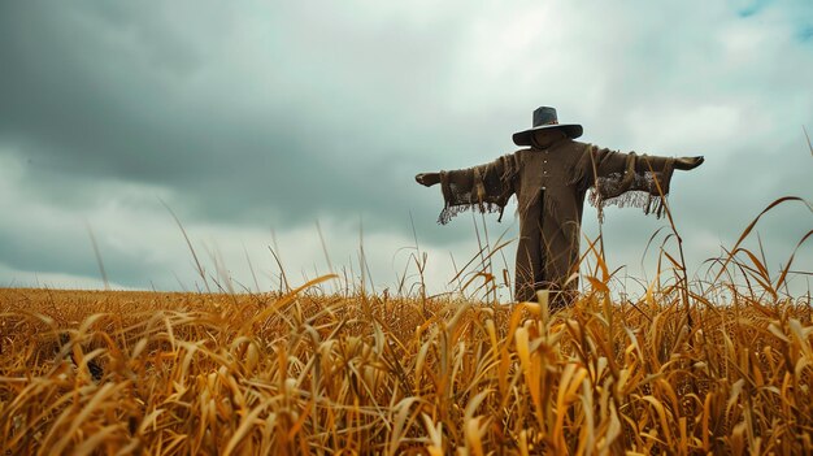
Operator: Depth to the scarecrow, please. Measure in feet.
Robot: 14 ft
